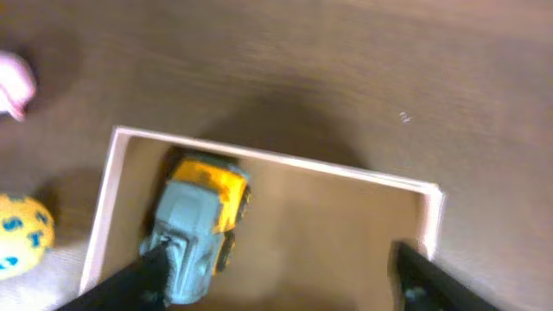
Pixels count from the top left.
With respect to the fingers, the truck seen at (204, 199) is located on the left.
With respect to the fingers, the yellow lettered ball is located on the left.
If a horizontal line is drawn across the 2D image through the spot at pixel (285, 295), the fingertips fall above it.
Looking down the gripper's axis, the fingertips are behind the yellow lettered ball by 10.9 cm.
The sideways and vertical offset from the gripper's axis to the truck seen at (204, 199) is 4.8 cm to the left and 3.6 cm down.
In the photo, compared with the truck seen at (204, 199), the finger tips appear lower.
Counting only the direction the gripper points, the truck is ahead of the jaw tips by 8.8 cm.
